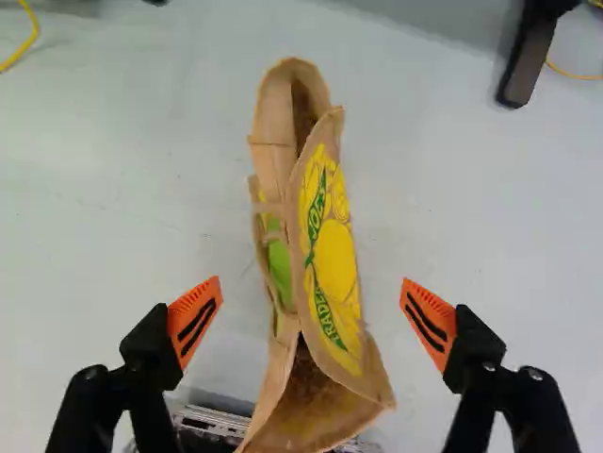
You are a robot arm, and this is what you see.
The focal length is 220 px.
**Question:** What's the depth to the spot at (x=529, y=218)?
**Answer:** 56.4 cm

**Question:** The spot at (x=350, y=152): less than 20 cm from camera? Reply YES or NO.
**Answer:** NO

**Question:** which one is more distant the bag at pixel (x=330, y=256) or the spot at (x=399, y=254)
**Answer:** The spot at (x=399, y=254)

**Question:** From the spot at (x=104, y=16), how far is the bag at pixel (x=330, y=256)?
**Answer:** 78.5 cm

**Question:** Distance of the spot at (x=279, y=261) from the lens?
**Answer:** 45.2 cm

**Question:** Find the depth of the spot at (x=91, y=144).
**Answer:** 54.1 cm

